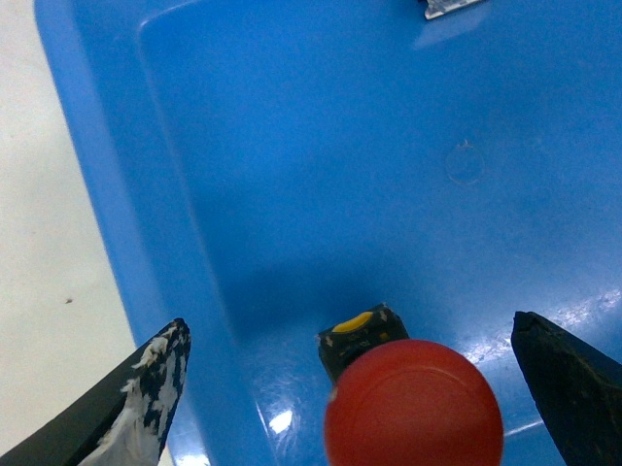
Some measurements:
- the red button at (413, 402) z distance from camera: 7.6 cm.
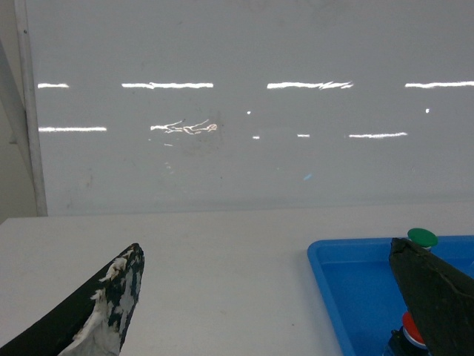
- the green button at (422, 237) z distance from camera: 41.4 cm.
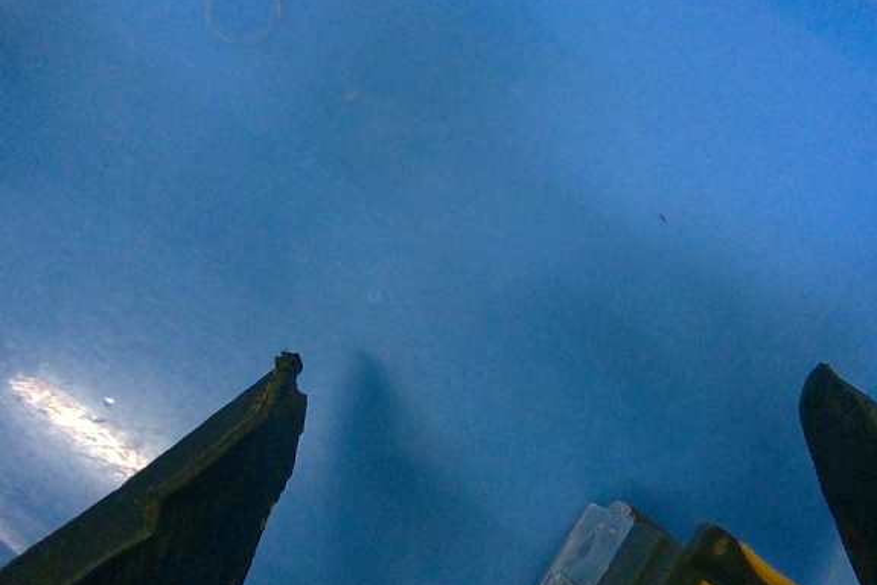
- the yellow button at (774, 579) z distance from camera: 9.7 cm.
